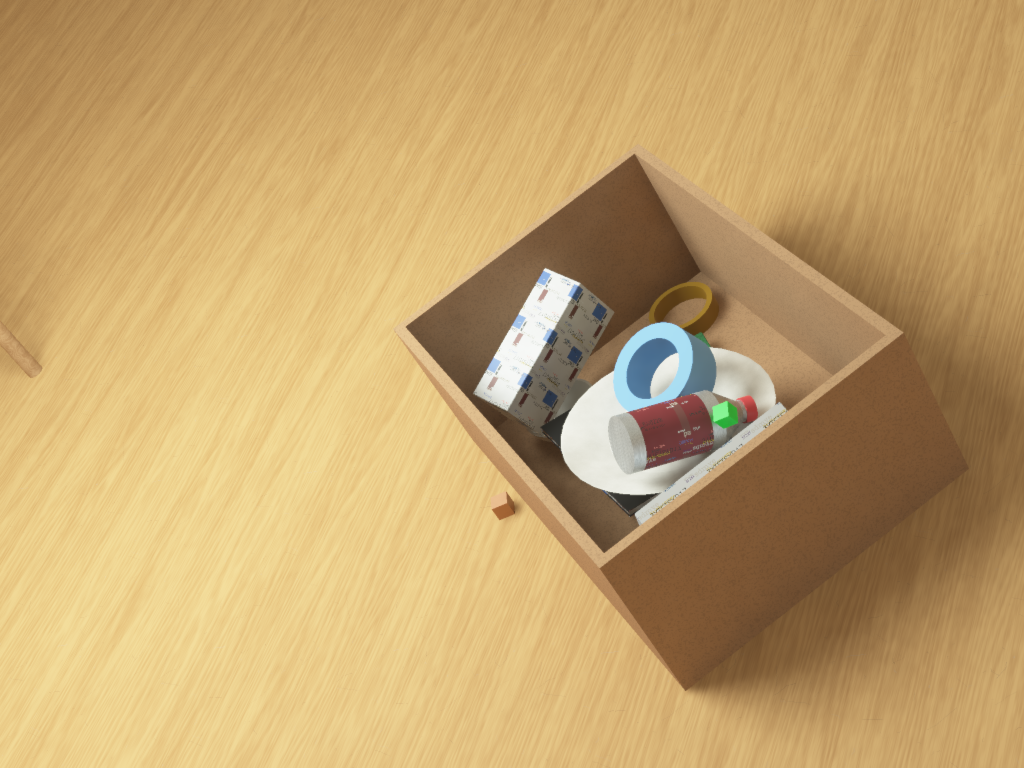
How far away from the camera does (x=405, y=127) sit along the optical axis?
10.469 feet

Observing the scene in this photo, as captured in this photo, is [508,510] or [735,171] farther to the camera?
[735,171]

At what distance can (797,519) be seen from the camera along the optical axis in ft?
6.452

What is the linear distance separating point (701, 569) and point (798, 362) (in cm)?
44.2

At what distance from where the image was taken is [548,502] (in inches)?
78.33

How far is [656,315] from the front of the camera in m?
2.461

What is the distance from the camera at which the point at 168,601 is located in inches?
101.06

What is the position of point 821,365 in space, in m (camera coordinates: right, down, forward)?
(0.380, -0.023, 2.261)

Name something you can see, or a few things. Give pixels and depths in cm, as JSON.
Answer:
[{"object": "block", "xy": [502, 505], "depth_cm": 233.8}, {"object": "cube", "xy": [725, 415], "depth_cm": 203.1}]

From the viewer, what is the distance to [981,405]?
209.8 centimetres

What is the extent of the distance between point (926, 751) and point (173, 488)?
1.330m

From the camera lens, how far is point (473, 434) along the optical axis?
236.1 cm

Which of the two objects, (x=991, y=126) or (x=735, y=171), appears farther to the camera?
(x=735, y=171)

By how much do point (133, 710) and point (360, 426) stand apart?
51.0 cm

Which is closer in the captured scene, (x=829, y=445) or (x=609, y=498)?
(x=829, y=445)

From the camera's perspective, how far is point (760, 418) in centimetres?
198.6

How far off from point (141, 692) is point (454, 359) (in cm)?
61.2

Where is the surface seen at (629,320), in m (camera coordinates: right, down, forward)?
(0.159, -0.086, 2.497)
